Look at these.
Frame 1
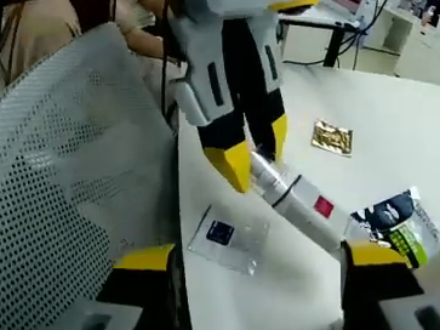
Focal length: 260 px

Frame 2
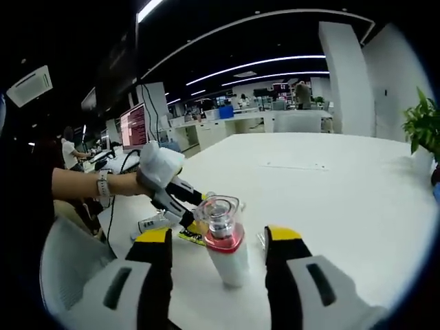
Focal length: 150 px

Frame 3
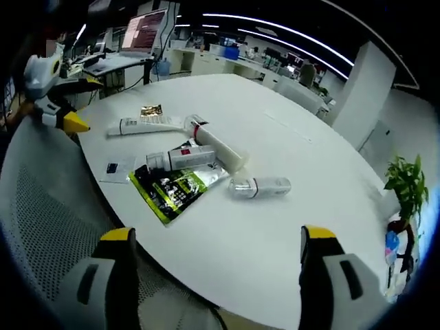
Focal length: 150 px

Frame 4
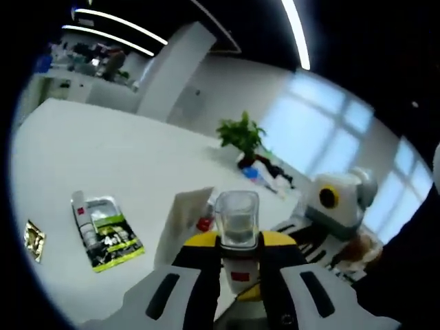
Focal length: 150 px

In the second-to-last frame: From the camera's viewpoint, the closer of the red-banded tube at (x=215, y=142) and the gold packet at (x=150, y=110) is the red-banded tube.
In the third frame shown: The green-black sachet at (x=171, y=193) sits 21.6 centimeters from the camera.
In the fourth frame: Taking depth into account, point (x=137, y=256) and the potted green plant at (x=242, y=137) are 85.6 centimeters apart.
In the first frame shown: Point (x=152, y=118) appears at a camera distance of 28.9 centimeters.
